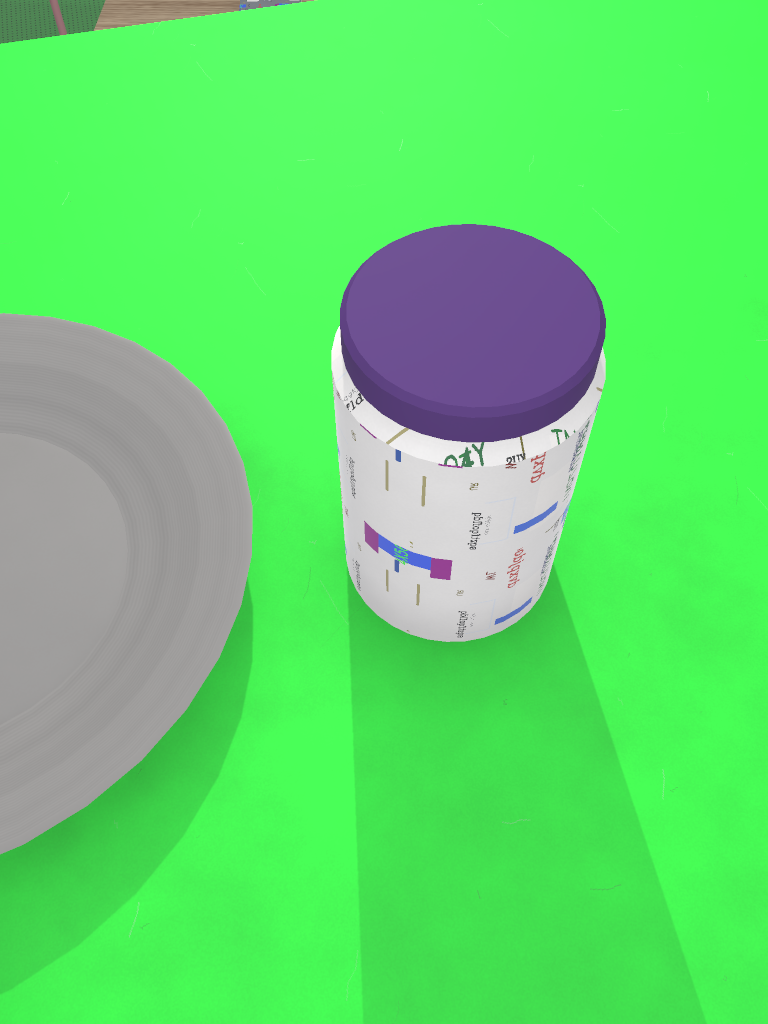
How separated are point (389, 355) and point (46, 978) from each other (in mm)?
229

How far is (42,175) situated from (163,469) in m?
0.23

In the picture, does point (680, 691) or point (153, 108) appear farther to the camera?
point (153, 108)

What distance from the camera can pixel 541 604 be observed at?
38.0 cm

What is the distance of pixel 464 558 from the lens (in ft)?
1.02

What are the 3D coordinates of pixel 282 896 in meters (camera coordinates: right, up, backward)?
(-0.034, -0.130, -0.320)

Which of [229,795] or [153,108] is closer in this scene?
[229,795]

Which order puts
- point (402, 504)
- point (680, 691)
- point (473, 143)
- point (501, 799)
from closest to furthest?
point (402, 504), point (501, 799), point (680, 691), point (473, 143)

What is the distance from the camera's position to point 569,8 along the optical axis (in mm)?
619

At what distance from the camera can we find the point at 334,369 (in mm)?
287

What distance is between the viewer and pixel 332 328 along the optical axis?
46.4 centimetres

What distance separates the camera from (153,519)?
0.39 meters

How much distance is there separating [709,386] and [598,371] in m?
0.18

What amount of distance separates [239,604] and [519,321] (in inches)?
6.03

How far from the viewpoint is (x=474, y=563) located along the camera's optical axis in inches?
12.38

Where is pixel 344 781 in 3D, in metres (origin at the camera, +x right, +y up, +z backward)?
(-0.014, -0.097, -0.341)

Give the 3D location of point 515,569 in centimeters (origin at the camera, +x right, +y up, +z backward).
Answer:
(4.5, -2.0, -32.7)

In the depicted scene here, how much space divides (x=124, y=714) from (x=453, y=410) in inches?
6.75

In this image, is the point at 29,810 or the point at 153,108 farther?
the point at 153,108

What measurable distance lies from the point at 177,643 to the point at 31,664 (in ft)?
0.20

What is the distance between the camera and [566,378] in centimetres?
26.0

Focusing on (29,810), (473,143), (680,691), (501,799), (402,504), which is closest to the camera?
(402,504)

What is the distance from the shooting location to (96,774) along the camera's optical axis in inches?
12.64
